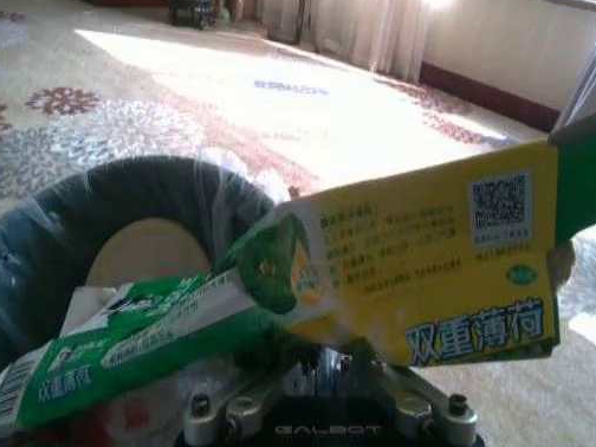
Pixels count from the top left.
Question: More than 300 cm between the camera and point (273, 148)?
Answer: no

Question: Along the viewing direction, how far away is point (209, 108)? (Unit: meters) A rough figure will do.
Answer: The camera is 1.45 m from point (209, 108).

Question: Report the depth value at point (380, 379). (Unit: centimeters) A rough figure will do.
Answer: It's 14 cm away.

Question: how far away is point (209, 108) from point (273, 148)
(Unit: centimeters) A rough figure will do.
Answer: Approximately 34 cm.

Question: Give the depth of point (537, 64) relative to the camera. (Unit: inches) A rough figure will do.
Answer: Close to 81 in.

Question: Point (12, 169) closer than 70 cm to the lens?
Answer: no

